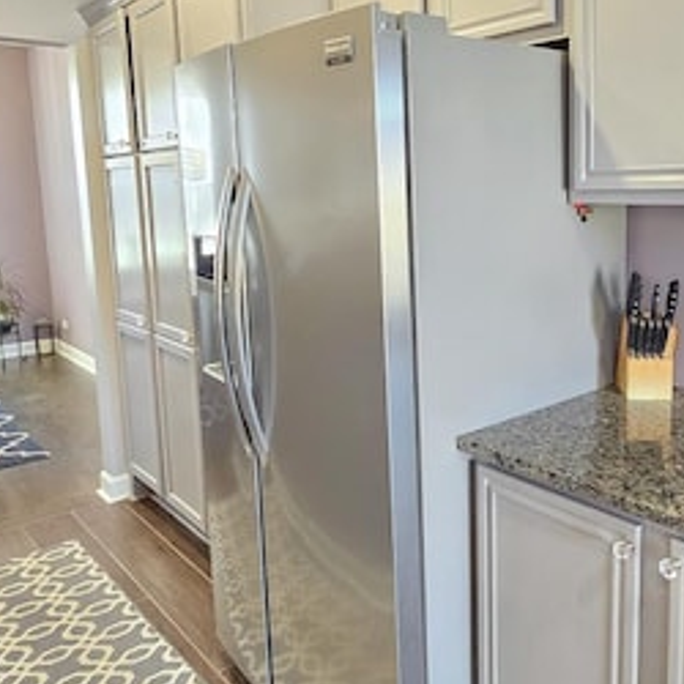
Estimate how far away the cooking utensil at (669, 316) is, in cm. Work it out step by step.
Endpoints: (671, 279), (663, 352)
True size ~ 18.6 cm
Apparent size = sqrt((671 - 663)**2 + (352 - 279)**2) = 73 px
Focal length ~ 750 px
Depth = focal length * true size / apparent size = 750 * 18.6 / 73 = 191.1 cm
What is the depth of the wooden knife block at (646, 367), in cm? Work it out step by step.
Endpoints: (628, 323), (628, 400)
True size ~ 19.9 cm
Apparent size = 400 - 323 = 77 px
Depth = focal length * true size / apparent size = 750 * 19.9 / 77 = 193.8 cm
